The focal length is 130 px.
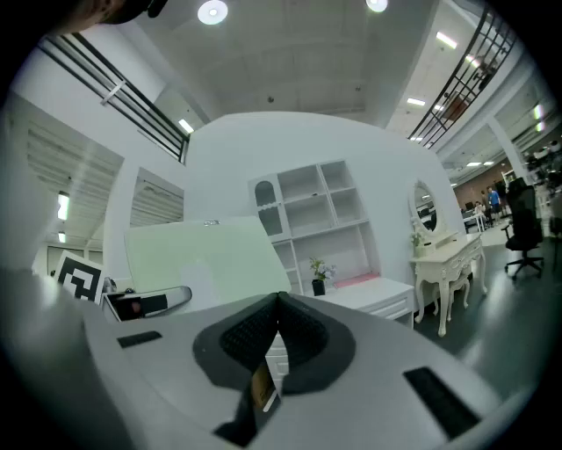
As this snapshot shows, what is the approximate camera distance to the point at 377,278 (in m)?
0.930

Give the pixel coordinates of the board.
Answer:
(202, 260)

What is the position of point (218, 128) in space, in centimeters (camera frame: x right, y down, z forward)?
(-106.2, -168.0, 186.3)

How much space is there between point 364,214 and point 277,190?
2.618ft

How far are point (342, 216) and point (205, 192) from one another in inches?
67.07

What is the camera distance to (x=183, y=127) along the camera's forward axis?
3.067 m

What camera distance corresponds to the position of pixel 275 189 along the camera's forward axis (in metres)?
1.164

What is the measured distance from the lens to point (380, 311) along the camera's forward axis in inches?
20.20

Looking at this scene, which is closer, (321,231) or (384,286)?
(384,286)

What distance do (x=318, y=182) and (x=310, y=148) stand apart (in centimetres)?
56.0

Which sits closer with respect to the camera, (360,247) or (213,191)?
(360,247)

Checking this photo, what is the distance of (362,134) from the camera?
4.679ft

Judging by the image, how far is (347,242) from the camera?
121.3 cm

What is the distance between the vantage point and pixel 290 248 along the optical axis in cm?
130.2

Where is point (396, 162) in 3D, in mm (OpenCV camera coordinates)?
(1505, -821, 1275)

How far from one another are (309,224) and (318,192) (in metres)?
0.365

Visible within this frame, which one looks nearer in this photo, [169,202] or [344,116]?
[169,202]

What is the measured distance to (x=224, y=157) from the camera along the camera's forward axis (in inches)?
65.37
